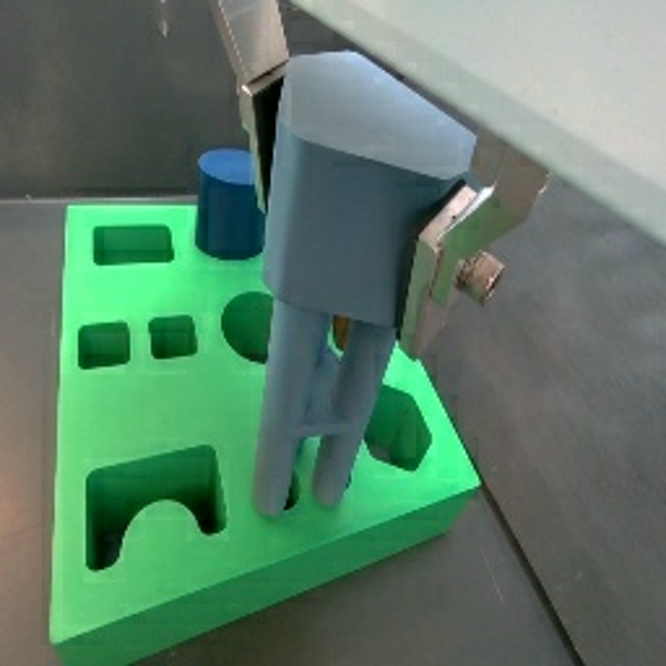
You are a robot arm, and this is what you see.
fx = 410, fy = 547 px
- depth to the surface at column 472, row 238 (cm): 10.3
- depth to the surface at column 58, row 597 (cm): 16.6
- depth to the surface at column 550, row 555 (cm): 27.8
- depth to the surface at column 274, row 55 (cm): 13.7
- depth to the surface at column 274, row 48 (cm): 13.7
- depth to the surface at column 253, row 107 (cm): 13.4
